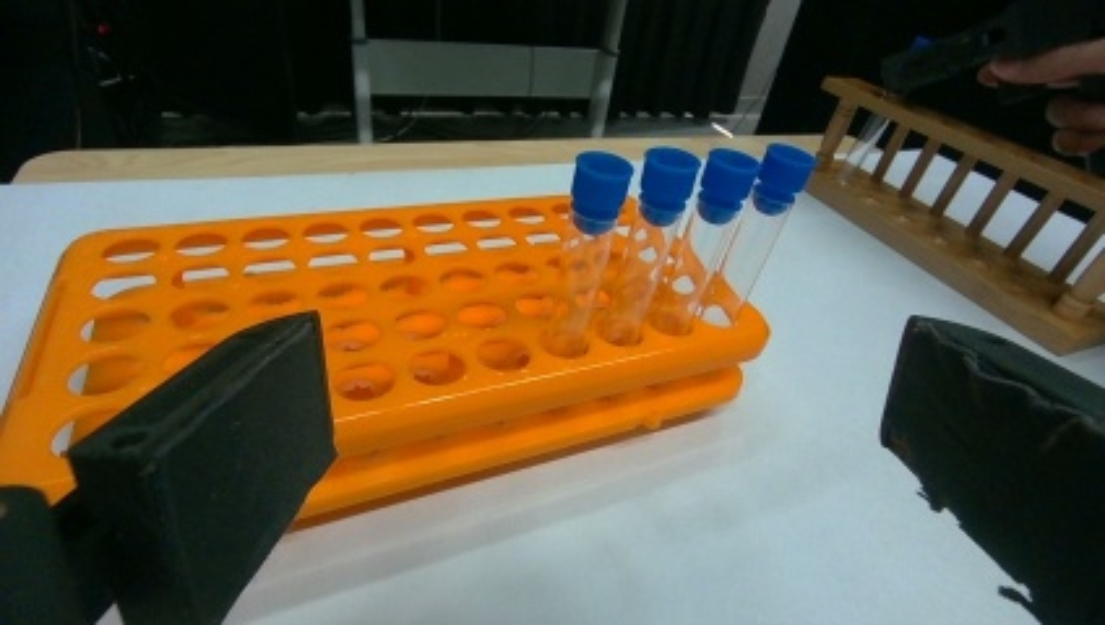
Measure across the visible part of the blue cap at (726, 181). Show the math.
Physical size ≈ 2.3 cm
Opposite edges: (713, 223), (737, 152)
Size in the image = √((737 − 713)² + (223 − 152)²) = 75 px
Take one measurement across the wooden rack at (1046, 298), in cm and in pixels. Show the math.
Physical size ≈ 9.0 cm
Opposite edges: (939, 274), (994, 136)
Size in the image = √((994 − 939)² + (274 − 136)²) = 149 px
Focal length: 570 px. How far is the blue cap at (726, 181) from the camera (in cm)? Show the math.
Depth = focal length × physical size / size in the image = 570 × 2.3 / 75 = 17.5 cm
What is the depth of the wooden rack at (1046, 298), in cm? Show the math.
Depth = focal length × physical size / size in the image = 570 × 9.0 / 149 = 34.4 cm
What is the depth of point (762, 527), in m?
0.205
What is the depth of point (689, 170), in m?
0.159
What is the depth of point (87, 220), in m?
0.296
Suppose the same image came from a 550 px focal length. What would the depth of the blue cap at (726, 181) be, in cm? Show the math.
Depth = focal length × physical size / size in the image = 550 × 2.3 / 75 = 16.9 cm
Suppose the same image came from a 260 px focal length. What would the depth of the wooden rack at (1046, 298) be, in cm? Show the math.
Depth = focal length × physical size / size in the image = 260 × 9.0 / 149 = 15.7 cm
